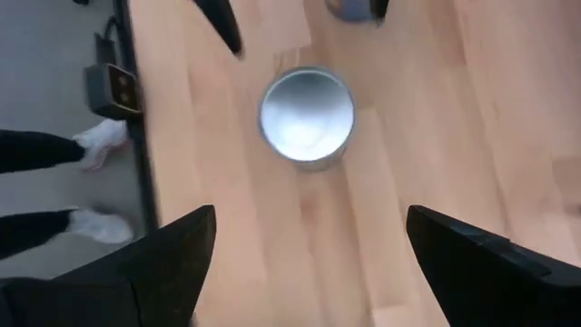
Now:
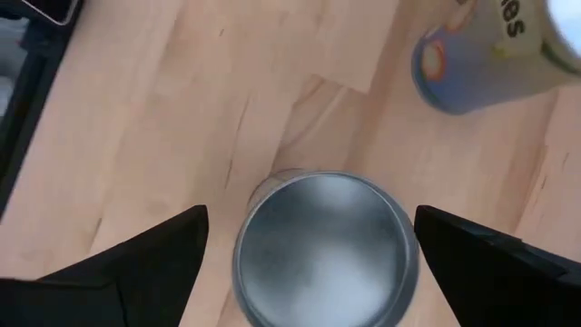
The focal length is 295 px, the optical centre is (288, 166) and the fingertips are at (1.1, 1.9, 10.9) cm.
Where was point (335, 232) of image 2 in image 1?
[310, 96]
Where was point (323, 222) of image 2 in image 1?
[302, 96]
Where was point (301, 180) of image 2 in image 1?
[283, 81]
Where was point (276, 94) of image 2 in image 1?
[261, 77]
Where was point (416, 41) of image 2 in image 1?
out of view
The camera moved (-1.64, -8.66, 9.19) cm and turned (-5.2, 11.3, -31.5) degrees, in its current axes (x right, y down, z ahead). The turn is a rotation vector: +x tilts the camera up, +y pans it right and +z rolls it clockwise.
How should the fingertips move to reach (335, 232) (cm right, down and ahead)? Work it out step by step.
Same point in image 1: (310, 96)
Lens distortion: small
With the camera's turn undone = (310, 96) rotated by (5.2, -11.3, 31.5) degrees = (296, 76)
Shift in y = 76 - 232 = -156 px
Pixels from centre = 76 - 166 = -90 px
Depth = (focal length * move down - pixels from centre * move ahead) / shift = (295 * (-8.66) - (-90) * 9.19) / (-156) = (-2554.7 - (-827.1)) / (-156) = -1727.6 / (-156) = 11.1 cm
Right of the camera = (x - centre x) * depth / focal length = (335 - 288) * 11.1 / 295 = 1.8 cm
Down from the camera = (y - centre y) * depth / focal length = (232 - 166) * 11.1 / 295 = 2.5 cm
From the fingertips = (right, down, depth) - fingertips = (1.8, 2.5, 11.1) - (1.1, 1.9, 10.9) = (0.7, 0.6, 0.2) cm
Between the fingers? yes
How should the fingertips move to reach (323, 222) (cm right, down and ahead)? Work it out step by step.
Same point in image 1: (302, 96)
Lens distortion: small
With the camera's turn undone = (302, 96) rotated by (5.2, -11.3, 31.5) degrees = (289, 71)
Shift in y = 71 - 222 = -151 px
Pixels from centre = 71 - 166 = -95 px
Depth = (focal length * move down - pixels from centre * move ahead) / shift = (295 * (-8.66) - (-95) * 9.19) / (-151) = (-2554.7 - (-873.05)) / (-151) = -1681.65 / (-151) = 11.1 cm
Right of the camera = (x - centre x) * depth / focal length = (323 - 288) * 11.1 / 295 = 1.3 cm
Down from the camera = (y - centre y) * depth / focal length = (222 - 166) * 11.1 / 295 = 2.1 cm
From the fingertips = (right, down, depth) - fingertips = (1.3, 2.1, 11.1) - (1.1, 1.9, 10.9) = (0.2, 0.2, 0.2) cm
Between the fingers? yes
